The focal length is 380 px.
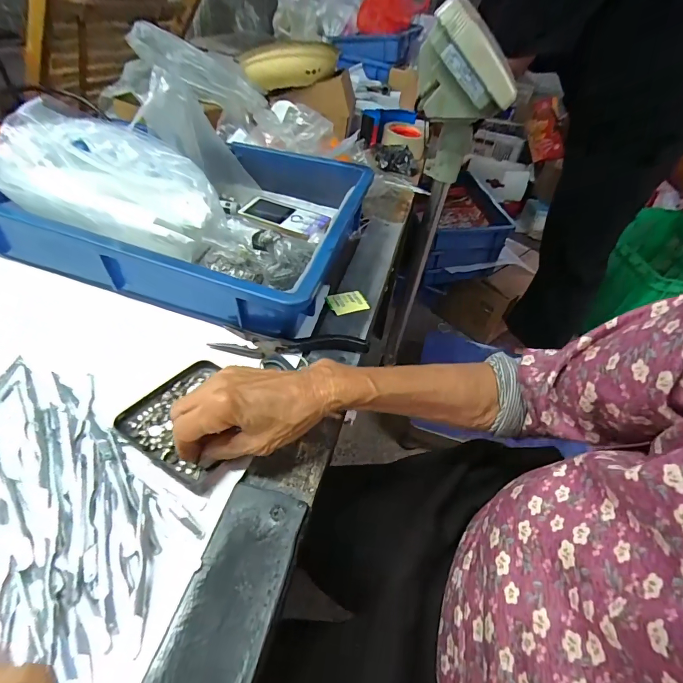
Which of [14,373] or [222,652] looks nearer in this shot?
[222,652]

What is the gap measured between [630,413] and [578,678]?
0.503 ft

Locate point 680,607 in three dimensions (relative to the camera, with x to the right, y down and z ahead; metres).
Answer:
(0.154, 0.121, 0.165)

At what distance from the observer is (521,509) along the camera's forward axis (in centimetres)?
26.6

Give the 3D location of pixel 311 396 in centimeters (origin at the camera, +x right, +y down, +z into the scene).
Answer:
(-2.1, 4.0, 27.4)

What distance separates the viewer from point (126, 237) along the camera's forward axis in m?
0.425

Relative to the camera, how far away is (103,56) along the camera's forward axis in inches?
50.30

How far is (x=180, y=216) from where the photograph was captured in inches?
17.43

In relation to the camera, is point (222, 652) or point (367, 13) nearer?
point (222, 652)

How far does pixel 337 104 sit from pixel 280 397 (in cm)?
78.4

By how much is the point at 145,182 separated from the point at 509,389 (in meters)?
0.424

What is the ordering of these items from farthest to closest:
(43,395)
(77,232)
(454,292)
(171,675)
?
(454,292)
(77,232)
(43,395)
(171,675)

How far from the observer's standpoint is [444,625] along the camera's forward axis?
29.7cm

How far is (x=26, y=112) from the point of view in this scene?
1.249 ft

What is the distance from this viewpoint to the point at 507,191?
2.426 metres

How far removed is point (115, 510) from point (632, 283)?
1657 mm

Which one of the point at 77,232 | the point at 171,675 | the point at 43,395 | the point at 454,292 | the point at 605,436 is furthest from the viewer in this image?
the point at 454,292

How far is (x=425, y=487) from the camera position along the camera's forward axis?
423mm

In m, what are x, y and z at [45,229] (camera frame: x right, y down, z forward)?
(-0.293, -0.111, 0.396)

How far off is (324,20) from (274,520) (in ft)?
7.019

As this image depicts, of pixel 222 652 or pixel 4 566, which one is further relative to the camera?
pixel 4 566

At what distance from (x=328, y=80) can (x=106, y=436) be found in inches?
31.51

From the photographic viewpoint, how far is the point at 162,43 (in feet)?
2.598
